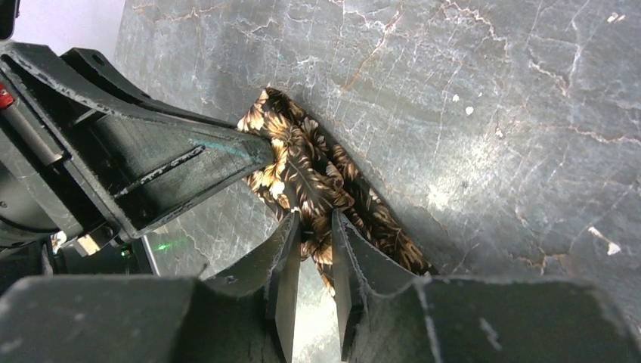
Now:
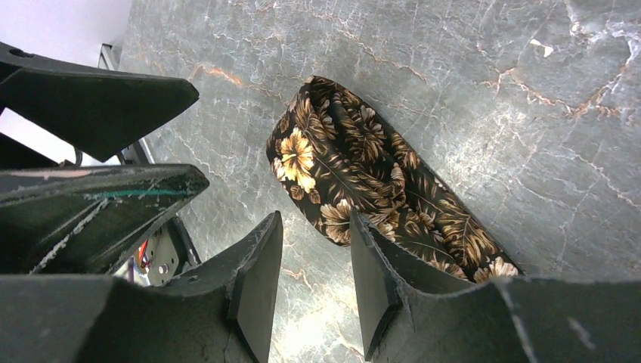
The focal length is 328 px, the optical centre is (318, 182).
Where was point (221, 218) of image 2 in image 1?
hidden
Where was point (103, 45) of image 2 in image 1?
hidden
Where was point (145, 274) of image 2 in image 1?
hidden
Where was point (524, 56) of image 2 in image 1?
[579, 244]
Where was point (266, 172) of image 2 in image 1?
hidden
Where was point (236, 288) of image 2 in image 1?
on the gripper
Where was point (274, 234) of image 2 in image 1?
on the gripper
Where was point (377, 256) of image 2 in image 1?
on the gripper
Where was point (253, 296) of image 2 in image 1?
on the gripper
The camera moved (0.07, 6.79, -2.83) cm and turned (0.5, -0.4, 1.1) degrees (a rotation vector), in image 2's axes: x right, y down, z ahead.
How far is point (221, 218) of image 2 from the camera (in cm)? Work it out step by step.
In image 1: hidden, so can't triangulate
Depth by eye: about 28.7 cm
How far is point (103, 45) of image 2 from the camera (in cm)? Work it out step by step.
In image 1: hidden, so can't triangulate
Depth by eye: about 51.9 cm
